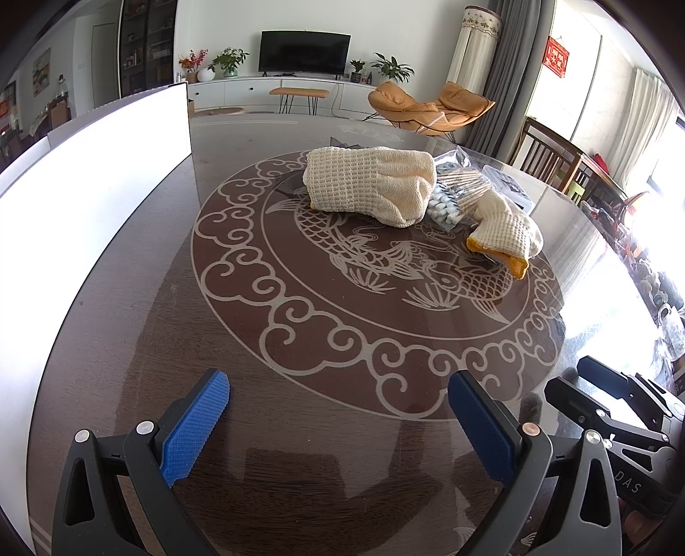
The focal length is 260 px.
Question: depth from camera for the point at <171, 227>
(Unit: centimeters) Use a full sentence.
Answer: The point at <171, 227> sits 17.8 cm from the camera.

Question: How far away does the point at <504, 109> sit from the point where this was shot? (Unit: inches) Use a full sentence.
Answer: The point at <504, 109> lies at roughly 61.6 in from the camera.

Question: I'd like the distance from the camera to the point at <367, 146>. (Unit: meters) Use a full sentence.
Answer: Relative to the camera, the point at <367, 146> sits at a depth of 0.339 m.

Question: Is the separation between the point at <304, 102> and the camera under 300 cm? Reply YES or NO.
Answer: YES.

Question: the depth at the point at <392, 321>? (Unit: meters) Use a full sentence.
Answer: The point at <392, 321> lies at roughly 0.152 m from the camera.

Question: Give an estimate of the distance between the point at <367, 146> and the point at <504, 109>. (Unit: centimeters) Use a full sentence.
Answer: The distance of the point at <367, 146> from the point at <504, 109> is about 244.2 cm.

